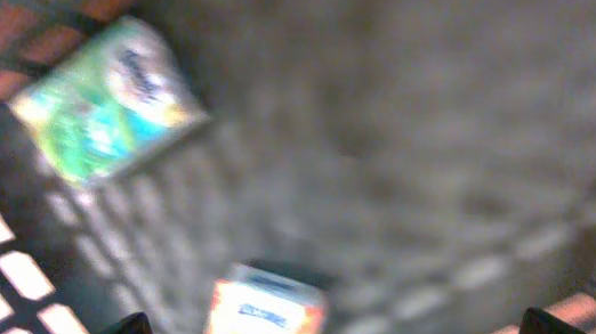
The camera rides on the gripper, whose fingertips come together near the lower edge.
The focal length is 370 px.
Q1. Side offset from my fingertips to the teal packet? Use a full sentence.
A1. I need to move sideways to line up with the teal packet, and the move is 10.5 cm to the left.

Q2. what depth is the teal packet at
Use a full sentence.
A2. Along the camera's viewing axis, the teal packet is 17.2 cm out.

